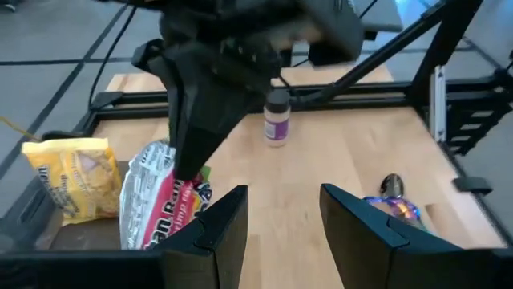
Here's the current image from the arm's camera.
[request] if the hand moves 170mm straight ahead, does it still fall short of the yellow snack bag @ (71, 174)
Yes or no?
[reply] Yes.
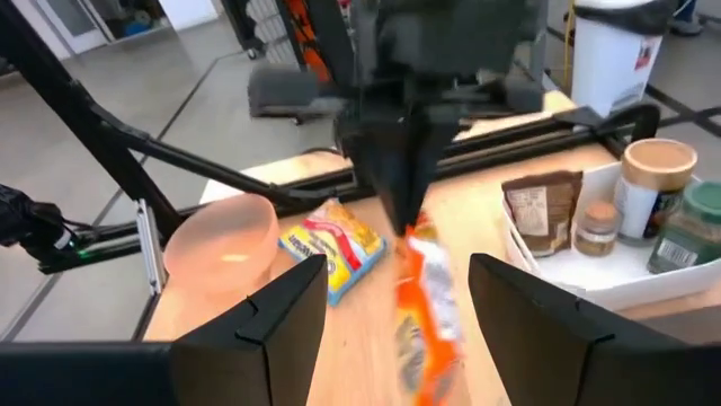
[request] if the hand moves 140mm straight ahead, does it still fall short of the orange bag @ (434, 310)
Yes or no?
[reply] No.
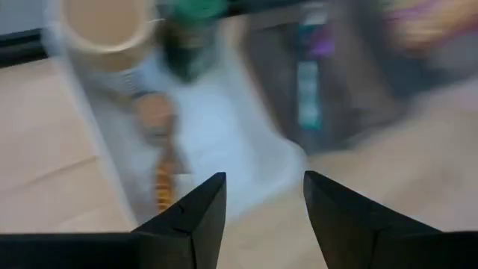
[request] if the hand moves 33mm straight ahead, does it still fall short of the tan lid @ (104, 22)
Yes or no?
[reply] Yes.
